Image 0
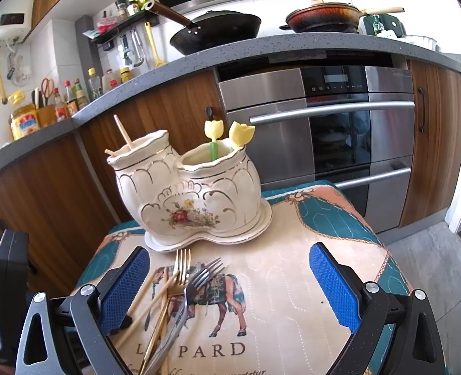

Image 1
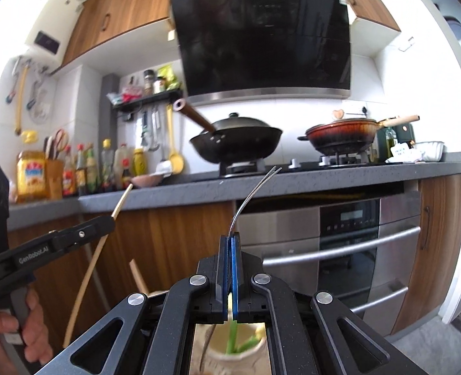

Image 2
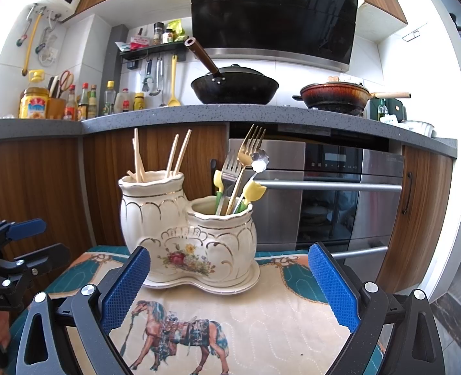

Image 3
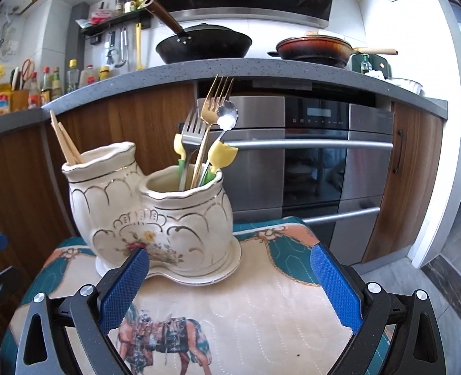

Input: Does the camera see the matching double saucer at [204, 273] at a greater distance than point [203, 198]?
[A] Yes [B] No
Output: [A]
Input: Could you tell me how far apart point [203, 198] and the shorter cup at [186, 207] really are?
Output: 1.6 centimeters
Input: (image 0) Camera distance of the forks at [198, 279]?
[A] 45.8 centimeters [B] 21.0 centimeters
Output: [B]
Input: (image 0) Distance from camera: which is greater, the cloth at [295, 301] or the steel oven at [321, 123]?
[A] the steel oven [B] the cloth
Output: [A]
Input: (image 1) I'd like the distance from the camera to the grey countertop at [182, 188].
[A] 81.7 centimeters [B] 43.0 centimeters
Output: [B]
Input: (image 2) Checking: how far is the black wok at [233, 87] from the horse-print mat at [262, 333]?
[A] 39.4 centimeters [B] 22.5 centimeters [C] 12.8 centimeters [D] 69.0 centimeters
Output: [D]
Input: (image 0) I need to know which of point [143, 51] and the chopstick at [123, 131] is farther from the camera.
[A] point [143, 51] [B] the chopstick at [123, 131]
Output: [A]
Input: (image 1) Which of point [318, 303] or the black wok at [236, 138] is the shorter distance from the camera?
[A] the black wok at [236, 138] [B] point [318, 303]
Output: [B]
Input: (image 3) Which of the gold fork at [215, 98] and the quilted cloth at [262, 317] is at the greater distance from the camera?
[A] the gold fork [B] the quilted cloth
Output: [A]
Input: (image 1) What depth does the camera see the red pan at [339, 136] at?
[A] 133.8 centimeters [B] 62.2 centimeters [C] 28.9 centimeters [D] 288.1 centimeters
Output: [B]
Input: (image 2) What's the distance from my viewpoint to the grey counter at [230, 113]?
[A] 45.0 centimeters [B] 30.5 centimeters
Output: [A]
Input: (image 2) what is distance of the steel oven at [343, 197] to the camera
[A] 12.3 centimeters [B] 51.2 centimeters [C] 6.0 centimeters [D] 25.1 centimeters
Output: [B]
